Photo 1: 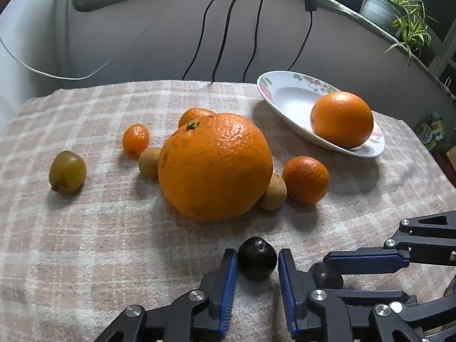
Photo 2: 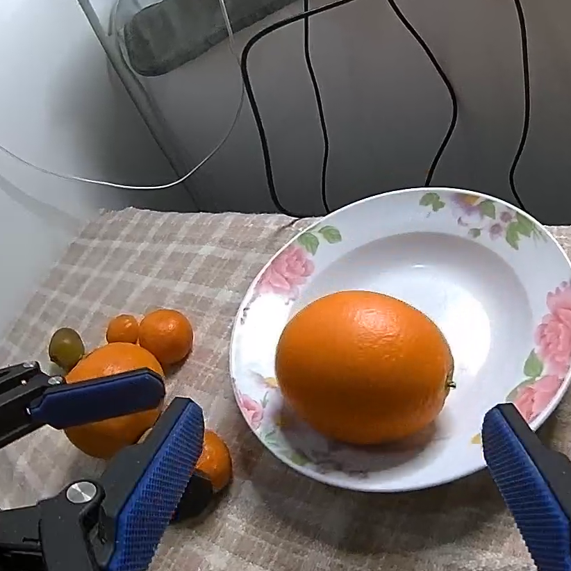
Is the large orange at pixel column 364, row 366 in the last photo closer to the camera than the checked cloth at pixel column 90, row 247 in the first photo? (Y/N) N
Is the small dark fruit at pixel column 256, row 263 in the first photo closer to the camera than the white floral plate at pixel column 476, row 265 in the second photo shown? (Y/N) Y
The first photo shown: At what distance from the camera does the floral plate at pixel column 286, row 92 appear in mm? 261
